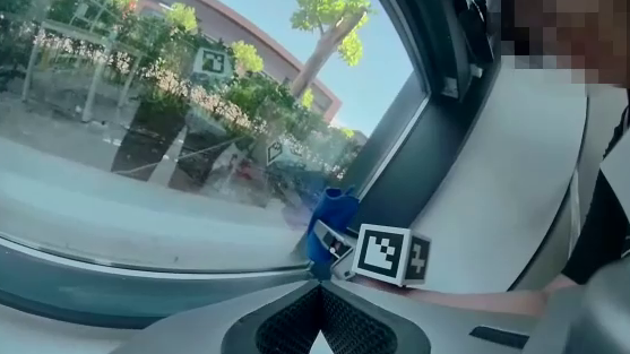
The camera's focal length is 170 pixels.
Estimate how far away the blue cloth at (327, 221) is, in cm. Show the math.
Physical size ≈ 6.7 cm
Edges: (313, 214), (344, 230)
Size in the image = sqrt((344 - 313)^2 + (230 - 214)^2) = 35 px
Depth = focal length * physical size / size in the image = 170 * 6.7 / 35 = 32.5 cm
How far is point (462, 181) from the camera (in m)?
0.31
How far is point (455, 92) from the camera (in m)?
0.28
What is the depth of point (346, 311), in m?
0.08
